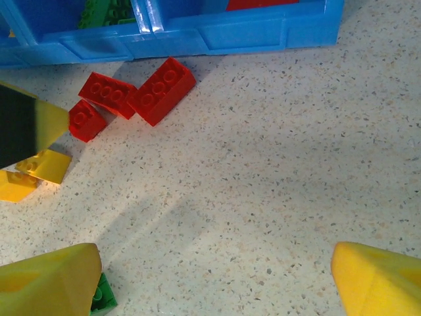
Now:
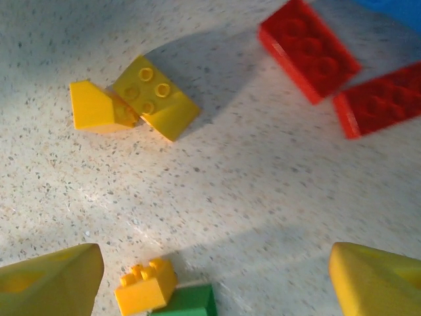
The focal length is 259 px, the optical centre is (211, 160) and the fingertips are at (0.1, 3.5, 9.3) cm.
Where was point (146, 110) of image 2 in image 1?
[29, 168]
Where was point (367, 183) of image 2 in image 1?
[179, 145]
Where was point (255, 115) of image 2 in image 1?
[102, 143]
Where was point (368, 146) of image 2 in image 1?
[170, 124]
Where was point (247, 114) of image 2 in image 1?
[97, 145]
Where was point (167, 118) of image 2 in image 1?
[47, 168]
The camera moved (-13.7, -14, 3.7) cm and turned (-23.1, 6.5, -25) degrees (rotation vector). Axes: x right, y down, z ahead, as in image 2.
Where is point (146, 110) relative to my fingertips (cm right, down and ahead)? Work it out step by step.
Same point in image 1: (29, 168)
Lens distortion: small
With the camera's turn undone = (29, 168) rotated by (23.1, -6.5, 25) degrees = (-8, -53)
Parallax in y = -53 - 110 = -163 px
Pixels from centre = -53 - 160 = -213 px
Depth = (focal length * move down - pixels from centre * move ahead) / parallax = (259 * (-14) - (-213) * 3.7) / (-163) = (-3626 - (-788.1)) / (-163) = -2837.9 / (-163) = 17.4 cm
Right of the camera = (x - centre x) * depth / focal length = (146 - 211) * 17.4 / 259 = -4.4 cm
Down from the camera = (y - centre y) * depth / focal length = (110 - 160) * 17.4 / 259 = -3.4 cm
From the fingertips = (right, down, depth) - fingertips = (-4.4, -3.4, 17.4) - (0.1, 3.5, 9.3) = (-4.5, -6.9, 8.1) cm
Between the fingers? no
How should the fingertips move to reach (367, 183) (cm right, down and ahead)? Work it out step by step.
Same point in image 1: (179, 145)
Lens distortion: small
With the camera's turn undone = (179, 145) rotated by (23.1, -6.5, 25) degrees = (179, 12)
Parallax in x = 179 - 367 = -188 px
Pixels from centre = 179 - 211 = -32 px
Depth = (focal length * move right - pixels from centre * move ahead) / parallax = (259 * (-13.7) - (-32) * 3.7) / (-188) = (-3548.3 - (-118.4)) / (-188) = -3429.9 / (-188) = 18.2 cm
Right of the camera = (x - centre x) * depth / focal length = (367 - 211) * 18.2 / 259 = 11.0 cm
Down from the camera = (y - centre y) * depth / focal length = (183 - 160) * 18.2 / 259 = 1.6 cm
From the fingertips = (right, down, depth) - fingertips = (11.0, 1.6, 18.2) - (0.1, 3.5, 9.3) = (10.9, -1.9, 8.9) cm
Between the fingers? no
